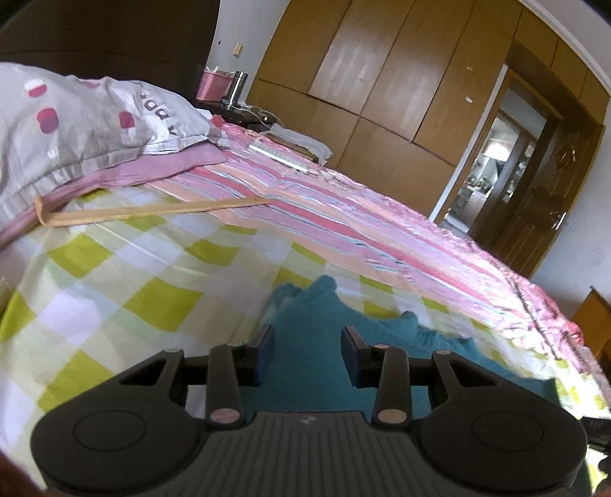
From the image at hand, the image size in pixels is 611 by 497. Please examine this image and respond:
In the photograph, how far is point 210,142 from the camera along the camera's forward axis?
619 millimetres

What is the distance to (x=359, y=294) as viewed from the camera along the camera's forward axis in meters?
0.38

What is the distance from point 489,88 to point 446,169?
0.81 m

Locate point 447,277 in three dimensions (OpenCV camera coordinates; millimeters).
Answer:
(318, 28, 589)

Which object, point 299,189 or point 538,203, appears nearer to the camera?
point 299,189

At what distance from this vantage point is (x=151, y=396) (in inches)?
2.41

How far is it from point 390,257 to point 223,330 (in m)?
0.40

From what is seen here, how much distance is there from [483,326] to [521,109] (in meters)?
3.57

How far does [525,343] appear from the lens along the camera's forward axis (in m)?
0.48

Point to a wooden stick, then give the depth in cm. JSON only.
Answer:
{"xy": [152, 212], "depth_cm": 34.4}

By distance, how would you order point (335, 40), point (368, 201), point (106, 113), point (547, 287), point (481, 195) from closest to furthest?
point (106, 113) → point (368, 201) → point (335, 40) → point (547, 287) → point (481, 195)

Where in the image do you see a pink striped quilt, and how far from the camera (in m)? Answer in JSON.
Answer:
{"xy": [343, 214], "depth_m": 0.661}

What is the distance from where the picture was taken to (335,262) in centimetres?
44.0

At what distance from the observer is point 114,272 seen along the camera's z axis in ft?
0.74

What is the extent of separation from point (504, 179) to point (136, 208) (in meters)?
4.62

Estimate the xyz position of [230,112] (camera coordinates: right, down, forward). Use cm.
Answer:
(-33.9, -67.0, 108.9)

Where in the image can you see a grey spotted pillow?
(76, 126)

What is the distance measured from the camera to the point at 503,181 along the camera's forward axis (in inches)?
134.99

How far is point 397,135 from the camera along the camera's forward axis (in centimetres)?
185.9
